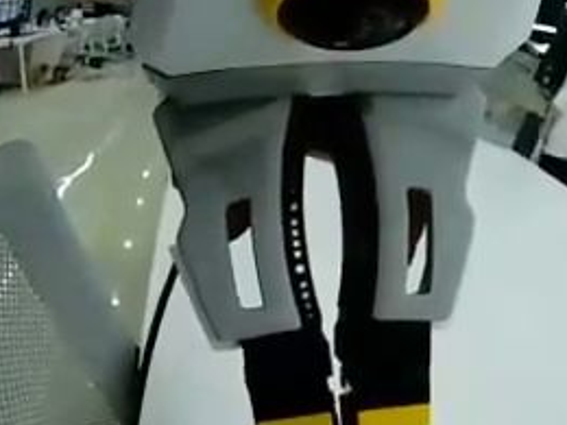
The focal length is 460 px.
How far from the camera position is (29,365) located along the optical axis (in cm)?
21.5

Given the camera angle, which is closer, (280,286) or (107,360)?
(280,286)

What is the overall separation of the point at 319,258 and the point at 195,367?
22.6cm

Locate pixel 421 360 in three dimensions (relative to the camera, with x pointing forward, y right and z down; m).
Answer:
(0.127, 0.041, 0.043)

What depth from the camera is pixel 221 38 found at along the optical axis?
0.080 m

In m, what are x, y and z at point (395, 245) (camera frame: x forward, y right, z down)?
(0.130, 0.032, 0.009)

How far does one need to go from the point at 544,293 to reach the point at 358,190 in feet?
1.697

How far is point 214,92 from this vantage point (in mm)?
110

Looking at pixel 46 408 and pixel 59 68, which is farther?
pixel 59 68

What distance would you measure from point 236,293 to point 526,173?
1430 mm

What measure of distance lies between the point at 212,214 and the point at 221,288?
0.021 m

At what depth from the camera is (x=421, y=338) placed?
0.418 feet

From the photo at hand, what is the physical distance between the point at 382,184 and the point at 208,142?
4.9cm

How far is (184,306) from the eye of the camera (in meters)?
0.357

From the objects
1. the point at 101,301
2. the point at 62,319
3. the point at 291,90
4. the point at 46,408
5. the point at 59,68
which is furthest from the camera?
the point at 59,68

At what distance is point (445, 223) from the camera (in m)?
0.128

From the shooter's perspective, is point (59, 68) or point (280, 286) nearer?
point (280, 286)

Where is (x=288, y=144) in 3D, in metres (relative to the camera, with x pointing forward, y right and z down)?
(0.130, 0.001, -0.019)

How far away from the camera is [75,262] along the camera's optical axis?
0.933ft

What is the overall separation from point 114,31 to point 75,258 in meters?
5.522

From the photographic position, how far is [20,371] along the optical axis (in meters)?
0.205

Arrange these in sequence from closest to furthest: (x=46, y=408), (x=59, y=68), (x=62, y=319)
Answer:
(x=46, y=408), (x=62, y=319), (x=59, y=68)

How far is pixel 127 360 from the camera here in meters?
0.303
